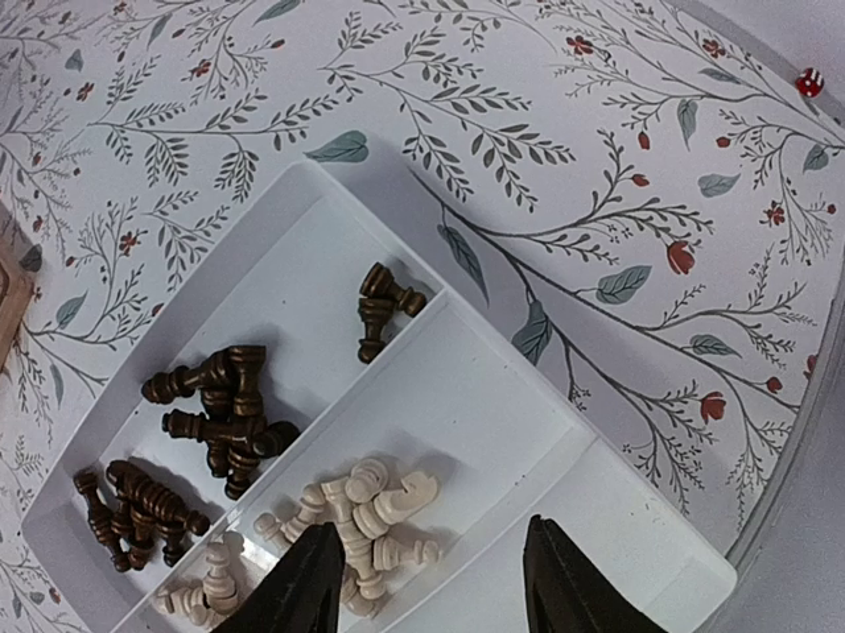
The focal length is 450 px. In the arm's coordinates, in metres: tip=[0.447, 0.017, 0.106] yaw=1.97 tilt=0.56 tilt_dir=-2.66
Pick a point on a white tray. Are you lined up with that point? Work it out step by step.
White tray: pixel (450, 402)
Spot straight below the gripper: (440, 460)
Offset right in the image ≈ 0.005 m
Offset up in the image ≈ 0.025 m
Image right, in the arm's axes = (cos(yaw), sin(yaw)) = (cos(1.97), sin(1.97)) = (-0.389, 0.921)
Image up, in the arm's axes = (-sin(yaw), cos(yaw)) = (-0.921, -0.389)
Move = offset right · image right + offset up · image up = 0.005 · (-0.389, 0.921) + 0.025 · (-0.921, -0.389) = (-0.025, -0.005) m
Target = tip + move = (0.447, 0.017) + (-0.025, -0.005) = (0.422, 0.012) m
Length of the move = √((-0.025)² + (-0.005)²) = 0.025 m
Lined up (within 0.02 m)? 0.025 ≥ 0.02, so no
